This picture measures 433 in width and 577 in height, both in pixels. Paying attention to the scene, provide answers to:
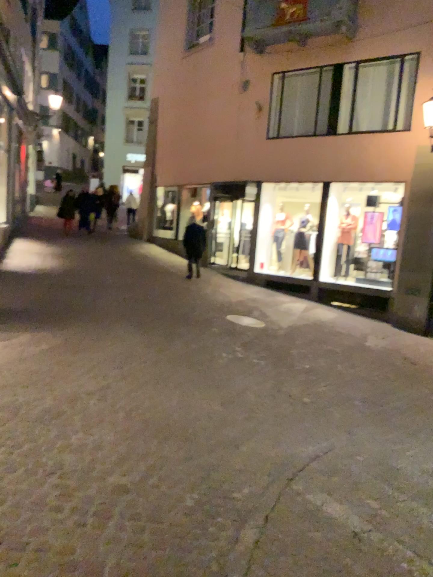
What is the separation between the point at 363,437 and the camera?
439 cm

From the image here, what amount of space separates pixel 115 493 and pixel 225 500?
24.3 inches

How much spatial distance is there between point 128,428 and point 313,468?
1.34 metres

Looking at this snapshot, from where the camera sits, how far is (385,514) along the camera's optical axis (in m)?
2.89

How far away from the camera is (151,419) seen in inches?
145

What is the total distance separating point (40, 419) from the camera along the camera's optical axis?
3348 millimetres

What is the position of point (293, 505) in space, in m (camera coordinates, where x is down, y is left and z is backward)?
(1.29, -0.45, -2.81)

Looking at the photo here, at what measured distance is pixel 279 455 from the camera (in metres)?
3.55

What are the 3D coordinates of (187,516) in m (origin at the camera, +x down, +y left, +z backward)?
(1.20, 0.15, -2.49)

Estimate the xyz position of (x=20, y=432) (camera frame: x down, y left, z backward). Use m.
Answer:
(0.96, 1.25, -3.10)

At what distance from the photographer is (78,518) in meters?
2.30

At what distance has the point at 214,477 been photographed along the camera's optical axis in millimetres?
2973

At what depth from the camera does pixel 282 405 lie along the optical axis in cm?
472

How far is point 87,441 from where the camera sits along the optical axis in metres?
3.12
